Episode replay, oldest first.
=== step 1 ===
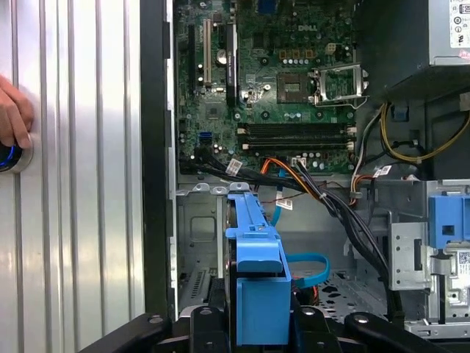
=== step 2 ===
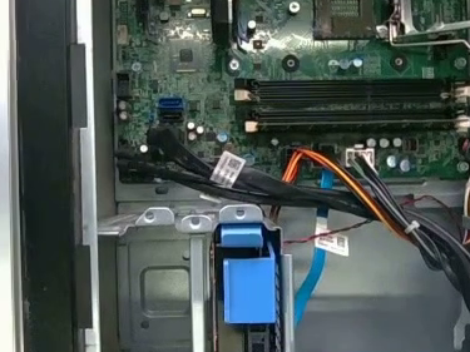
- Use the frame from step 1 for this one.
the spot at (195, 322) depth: 0.11 m
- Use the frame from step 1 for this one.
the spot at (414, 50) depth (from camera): 0.29 m
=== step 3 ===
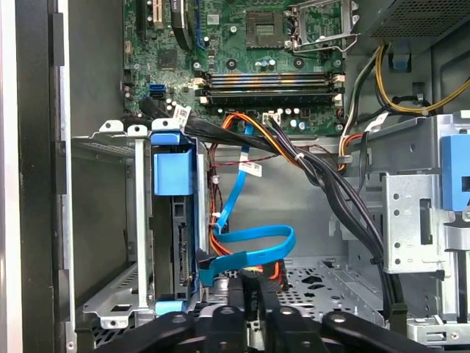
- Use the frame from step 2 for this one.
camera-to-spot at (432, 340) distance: 0.36 m
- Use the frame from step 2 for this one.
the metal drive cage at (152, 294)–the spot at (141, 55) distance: 0.17 m
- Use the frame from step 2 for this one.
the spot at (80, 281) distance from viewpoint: 0.19 m
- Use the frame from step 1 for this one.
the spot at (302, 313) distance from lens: 0.11 m
